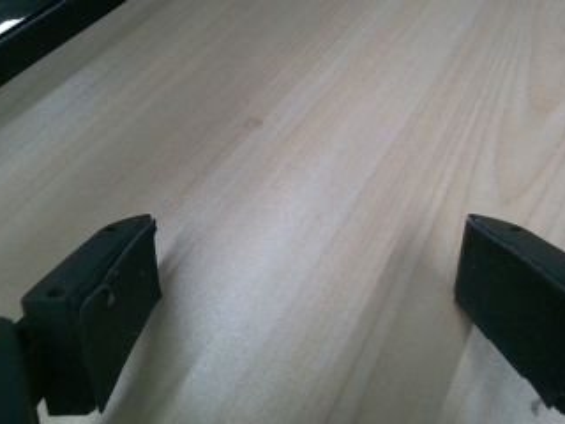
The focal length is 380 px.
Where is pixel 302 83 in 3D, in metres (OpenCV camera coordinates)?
(0.007, -0.046, 0.138)

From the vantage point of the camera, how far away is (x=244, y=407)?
3.45 inches

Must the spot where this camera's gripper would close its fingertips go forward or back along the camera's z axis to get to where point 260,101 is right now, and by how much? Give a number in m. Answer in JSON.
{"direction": "forward", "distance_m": 0.021}

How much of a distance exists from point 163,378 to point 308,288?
4.2cm

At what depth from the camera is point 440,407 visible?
89mm

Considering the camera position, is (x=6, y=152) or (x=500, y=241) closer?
(x=500, y=241)

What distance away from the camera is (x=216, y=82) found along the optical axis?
0.137 metres

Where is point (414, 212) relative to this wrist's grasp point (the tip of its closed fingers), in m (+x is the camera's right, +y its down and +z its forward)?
(0.032, -0.006, 0.001)

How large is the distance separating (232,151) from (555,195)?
0.330ft

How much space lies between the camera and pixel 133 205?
112 mm

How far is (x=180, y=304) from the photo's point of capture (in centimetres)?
9.8

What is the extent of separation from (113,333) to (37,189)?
0.226 feet

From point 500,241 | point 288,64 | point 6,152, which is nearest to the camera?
point 500,241

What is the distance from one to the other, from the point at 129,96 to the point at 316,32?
3.03 inches

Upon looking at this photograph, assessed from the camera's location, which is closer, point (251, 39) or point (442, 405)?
point (442, 405)

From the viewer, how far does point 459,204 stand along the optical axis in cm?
11.6

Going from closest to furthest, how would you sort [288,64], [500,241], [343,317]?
[500,241]
[343,317]
[288,64]

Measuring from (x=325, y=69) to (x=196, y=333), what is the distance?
0.103 m

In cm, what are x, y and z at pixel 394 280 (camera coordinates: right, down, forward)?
(3.0, 1.8, 10.3)

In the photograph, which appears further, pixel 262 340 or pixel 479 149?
pixel 479 149

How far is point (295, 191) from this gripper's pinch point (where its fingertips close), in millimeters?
13

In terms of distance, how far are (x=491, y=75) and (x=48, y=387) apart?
16.3 centimetres

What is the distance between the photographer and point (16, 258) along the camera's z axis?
4.04 inches

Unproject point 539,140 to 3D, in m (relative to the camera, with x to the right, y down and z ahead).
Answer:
(0.085, -0.024, 0.129)

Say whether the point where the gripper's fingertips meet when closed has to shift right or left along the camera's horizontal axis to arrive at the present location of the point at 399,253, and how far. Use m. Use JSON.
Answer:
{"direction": "right", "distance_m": 0.026}

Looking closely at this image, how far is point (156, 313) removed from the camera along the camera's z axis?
0.319 feet

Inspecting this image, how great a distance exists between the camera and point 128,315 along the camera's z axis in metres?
0.074
